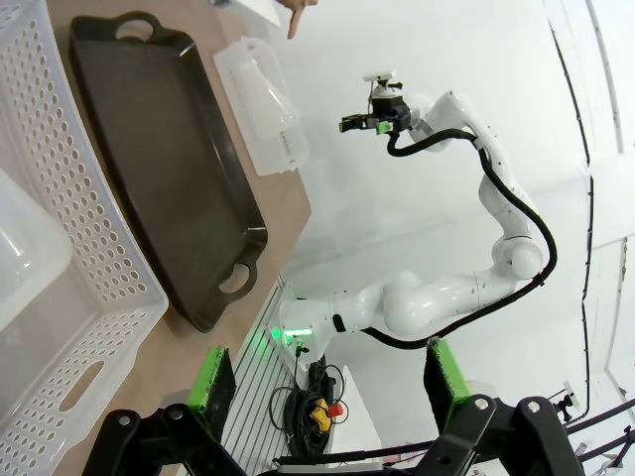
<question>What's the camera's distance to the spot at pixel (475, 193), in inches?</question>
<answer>about 66.6 in</answer>
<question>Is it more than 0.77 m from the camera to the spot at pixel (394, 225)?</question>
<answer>yep</answer>
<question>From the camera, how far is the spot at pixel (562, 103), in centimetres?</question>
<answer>about 139.4 cm</answer>
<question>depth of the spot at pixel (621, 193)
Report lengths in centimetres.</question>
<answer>about 151.4 cm</answer>
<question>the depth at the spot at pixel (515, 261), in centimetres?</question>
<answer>about 77.9 cm</answer>
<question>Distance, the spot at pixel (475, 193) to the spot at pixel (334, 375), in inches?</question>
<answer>about 43.9 in</answer>
